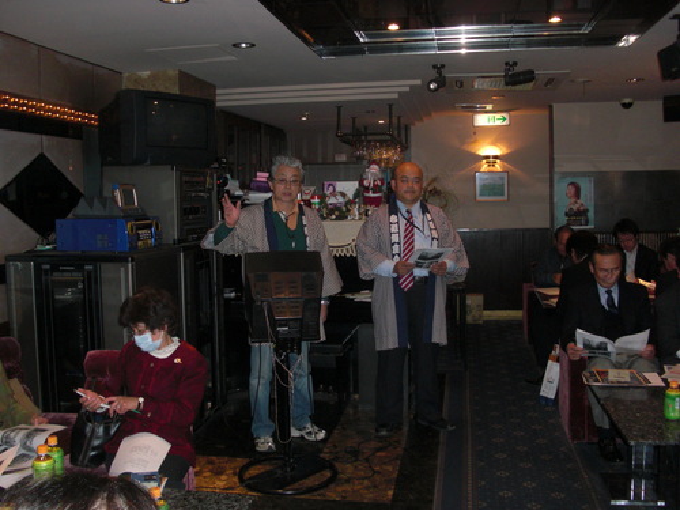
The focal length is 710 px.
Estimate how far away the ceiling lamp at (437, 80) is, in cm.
513.0
